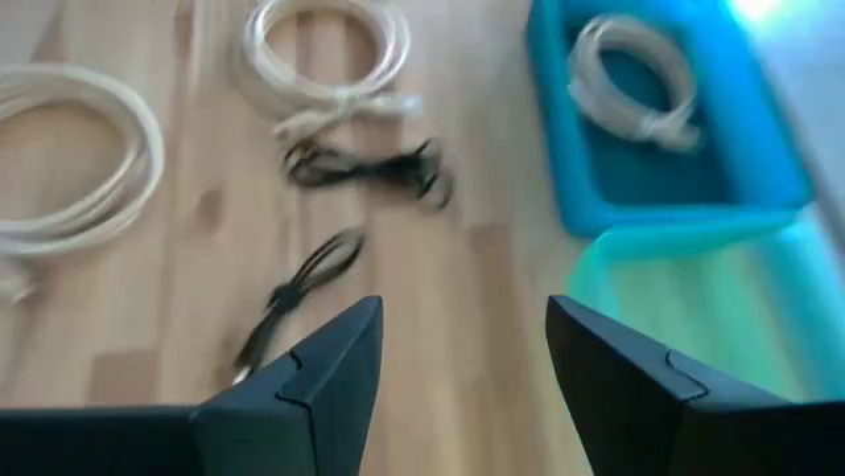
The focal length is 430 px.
left/right shift for the teal bin at x=722, y=286: Right by 0.238 m.
